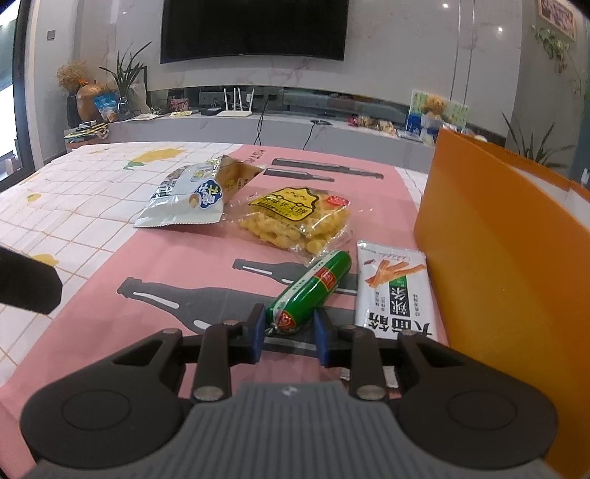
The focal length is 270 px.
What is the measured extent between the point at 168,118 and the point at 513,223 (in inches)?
69.01

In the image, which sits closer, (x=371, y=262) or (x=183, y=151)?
(x=371, y=262)

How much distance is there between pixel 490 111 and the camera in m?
1.23

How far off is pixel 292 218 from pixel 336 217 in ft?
0.12

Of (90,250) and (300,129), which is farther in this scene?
(300,129)

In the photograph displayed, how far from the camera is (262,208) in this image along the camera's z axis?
224 mm

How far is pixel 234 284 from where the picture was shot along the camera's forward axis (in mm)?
187

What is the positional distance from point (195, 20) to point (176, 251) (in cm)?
177.0

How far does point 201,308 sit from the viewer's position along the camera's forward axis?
167 mm

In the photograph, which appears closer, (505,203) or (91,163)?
(505,203)

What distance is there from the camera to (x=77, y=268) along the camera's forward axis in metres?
0.18

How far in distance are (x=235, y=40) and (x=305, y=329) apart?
1.71 meters

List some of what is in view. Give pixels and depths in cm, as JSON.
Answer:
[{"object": "yellow snack bag", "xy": [295, 216], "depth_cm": 21.2}, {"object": "orange box", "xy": [508, 258], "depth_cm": 10.7}, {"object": "white snack packet", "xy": [392, 291], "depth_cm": 17.6}, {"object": "green sausage stick", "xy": [312, 287], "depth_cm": 14.6}, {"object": "grey-white chip bag", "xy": [187, 198], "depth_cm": 22.2}, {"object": "long grey TV counter", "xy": [295, 129], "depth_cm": 135.5}]

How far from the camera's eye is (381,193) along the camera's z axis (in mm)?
343

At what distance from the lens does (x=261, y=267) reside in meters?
0.20

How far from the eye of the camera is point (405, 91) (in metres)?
1.33

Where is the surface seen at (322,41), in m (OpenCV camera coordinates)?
(0.172, -1.127, 1.184)

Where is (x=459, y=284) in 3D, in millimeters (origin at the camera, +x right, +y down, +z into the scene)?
(110, 24, 155)
